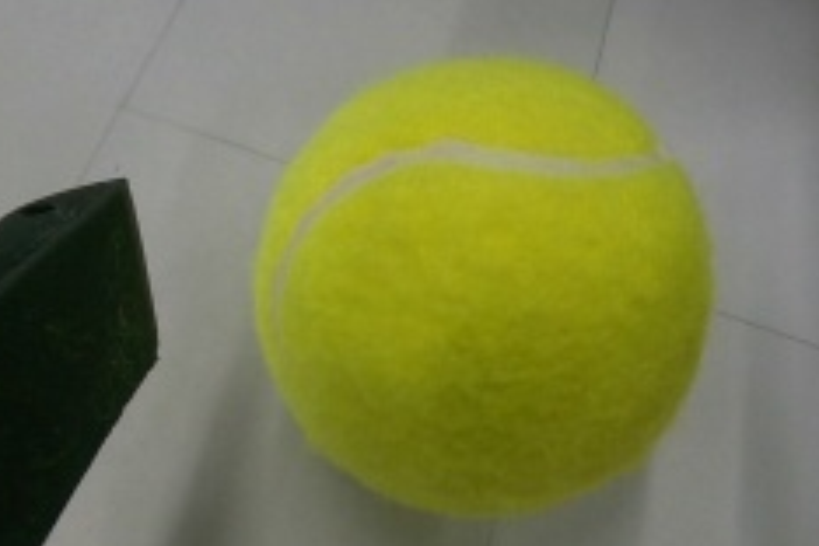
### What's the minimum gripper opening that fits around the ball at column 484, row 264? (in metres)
0.06 m

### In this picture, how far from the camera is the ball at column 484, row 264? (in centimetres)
8 cm

